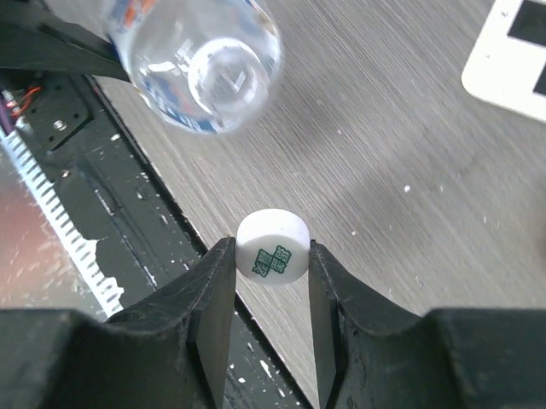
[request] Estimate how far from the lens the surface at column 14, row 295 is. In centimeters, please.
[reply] 43 centimeters
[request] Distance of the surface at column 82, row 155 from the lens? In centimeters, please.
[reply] 41 centimeters
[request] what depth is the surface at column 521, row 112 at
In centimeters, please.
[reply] 31 centimeters
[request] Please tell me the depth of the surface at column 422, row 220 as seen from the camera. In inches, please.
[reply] 13 inches
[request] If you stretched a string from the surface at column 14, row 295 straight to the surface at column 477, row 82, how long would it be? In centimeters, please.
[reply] 53 centimeters
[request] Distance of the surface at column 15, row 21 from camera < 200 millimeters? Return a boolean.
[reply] true
